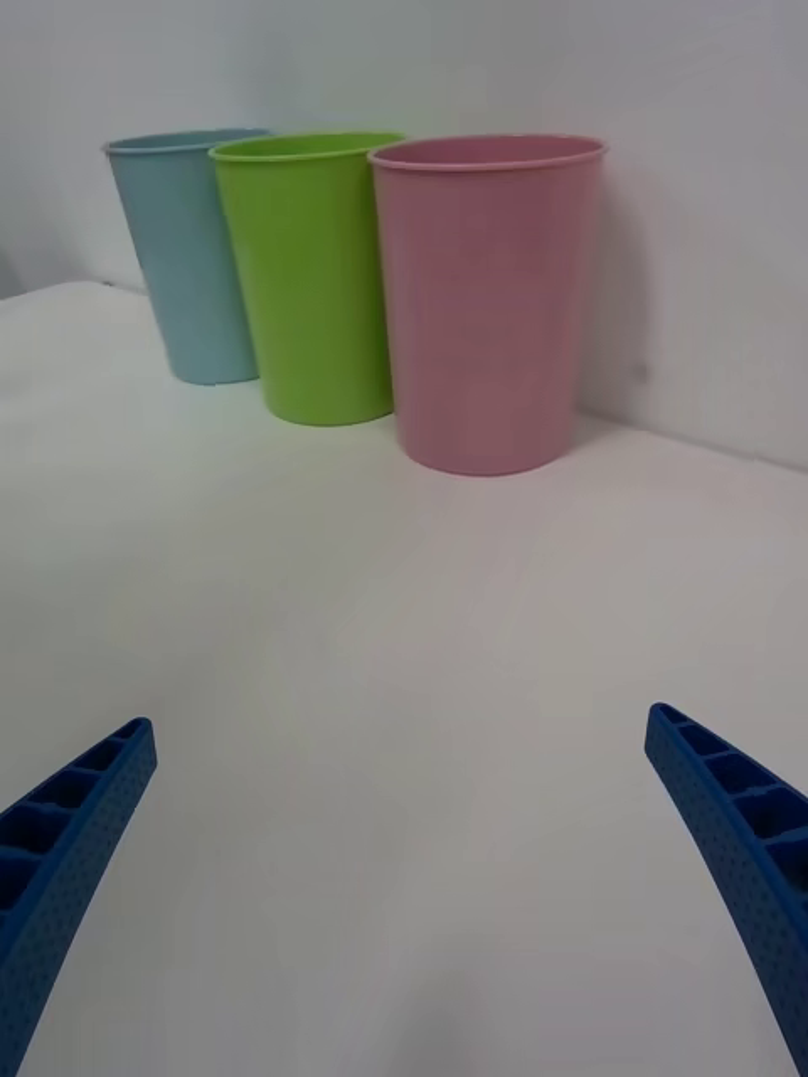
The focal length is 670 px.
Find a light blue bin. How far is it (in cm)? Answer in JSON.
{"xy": [187, 253], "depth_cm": 62.3}
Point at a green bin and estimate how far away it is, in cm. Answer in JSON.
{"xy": [310, 276], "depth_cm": 53.2}
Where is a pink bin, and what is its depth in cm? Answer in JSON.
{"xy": [490, 303], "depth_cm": 44.6}
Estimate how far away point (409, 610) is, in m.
0.405
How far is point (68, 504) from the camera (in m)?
0.525
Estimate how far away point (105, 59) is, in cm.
78.9
